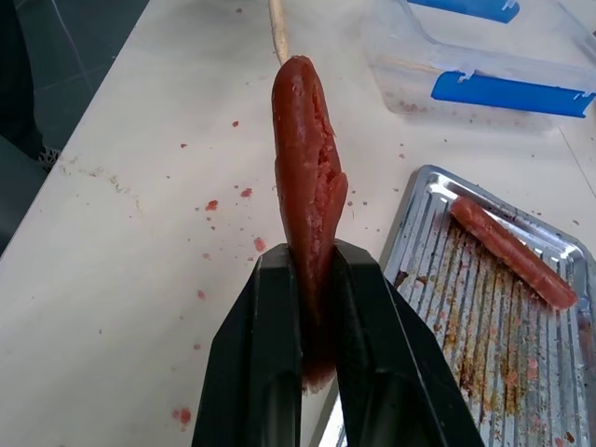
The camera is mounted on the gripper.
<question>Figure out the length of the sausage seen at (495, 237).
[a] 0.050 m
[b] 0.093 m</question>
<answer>b</answer>
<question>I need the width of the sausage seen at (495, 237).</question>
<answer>0.016 m</answer>
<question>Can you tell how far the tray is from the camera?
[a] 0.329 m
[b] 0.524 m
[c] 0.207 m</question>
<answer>c</answer>
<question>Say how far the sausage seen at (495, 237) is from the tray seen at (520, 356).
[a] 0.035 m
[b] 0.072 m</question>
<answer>b</answer>
